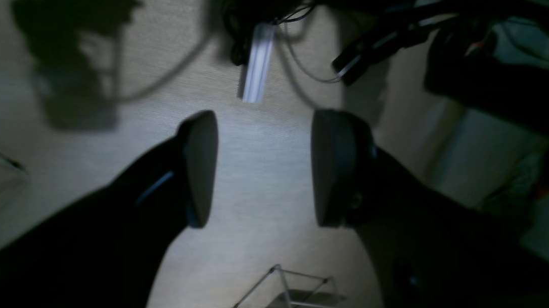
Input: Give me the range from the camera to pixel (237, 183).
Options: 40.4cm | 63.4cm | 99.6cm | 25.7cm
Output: 25.7cm
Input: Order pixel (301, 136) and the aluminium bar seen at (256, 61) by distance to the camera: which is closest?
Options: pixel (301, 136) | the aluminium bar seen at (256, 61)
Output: the aluminium bar seen at (256, 61)
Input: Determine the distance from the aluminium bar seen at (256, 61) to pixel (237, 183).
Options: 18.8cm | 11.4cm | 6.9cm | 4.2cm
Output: 11.4cm
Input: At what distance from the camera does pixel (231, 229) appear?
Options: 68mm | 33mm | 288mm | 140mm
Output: 288mm
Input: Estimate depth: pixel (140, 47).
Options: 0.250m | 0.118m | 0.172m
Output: 0.172m
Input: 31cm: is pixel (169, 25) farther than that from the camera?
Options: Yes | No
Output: No
